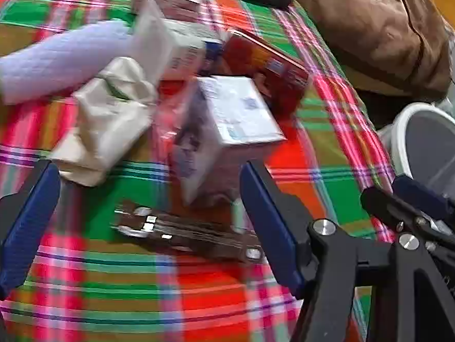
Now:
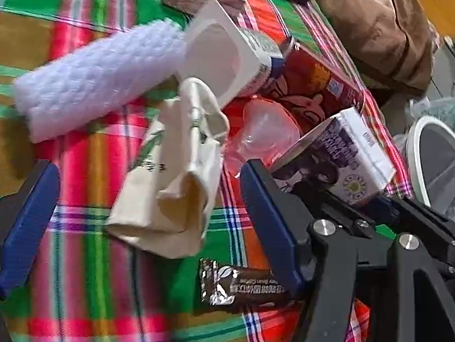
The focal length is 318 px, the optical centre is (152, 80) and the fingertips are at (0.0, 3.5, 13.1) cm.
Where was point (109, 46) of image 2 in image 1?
[61, 37]
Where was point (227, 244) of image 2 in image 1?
[148, 191]
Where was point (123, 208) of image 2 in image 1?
[62, 150]
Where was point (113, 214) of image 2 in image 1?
[54, 154]
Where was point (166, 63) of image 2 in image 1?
[111, 50]
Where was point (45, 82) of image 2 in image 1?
[12, 62]
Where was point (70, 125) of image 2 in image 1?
[33, 93]
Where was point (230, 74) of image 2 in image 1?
[159, 54]
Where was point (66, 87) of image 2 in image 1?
[27, 64]
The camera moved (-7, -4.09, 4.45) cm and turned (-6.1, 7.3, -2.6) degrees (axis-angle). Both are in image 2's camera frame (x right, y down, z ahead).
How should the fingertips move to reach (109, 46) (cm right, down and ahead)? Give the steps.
In image 1: (61, 37)
Lens distortion: small
With the camera's turn undone = (61, 37) rotated by (6.1, -7.3, 2.6) degrees = (16, -6)
Shift in x = 16 − 109 = -93 px
Pixels from centre = 16 − 152 = -136 px
Depth = (focal length × move right − pixels from centre × move ahead) ÷ shift = (318 × (-7) − (-136) × 4.45) ÷ (-93) = (-2226 − (-605.2)) ÷ (-93) = -1620.8 ÷ (-93) = 17.4 cm
Right of the camera = (x − centre x) × depth ÷ focal length = (109 − 152) × 17.4 ÷ 318 = -2.4 cm
Down from the camera = (y − centre y) × depth ÷ focal length = (46 − 80) × 17.4 ÷ 318 = -1.9 cm
From the fingertips = (right, down, depth) − fingertips = (-2.4, -1.9, 17.4) − (0.0, 3.5, 13.1) = (-2.4, -5.4, 4.3) cm
Between the fingers? no
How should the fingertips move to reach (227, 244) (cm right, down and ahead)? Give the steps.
In image 1: (148, 191)
Lens distortion: too large to triangulate
Depth by eye ≈ 15.6 cm
Right of the camera ≈ 4.1 cm
Down from the camera ≈ 9.0 cm
From the fingertips = (right, down, depth) − fingertips = (4.1, 9.0, 15.6) − (0.0, 3.5, 13.1) = (4.1, 5.5, 2.5) cm
Between the fingers? no
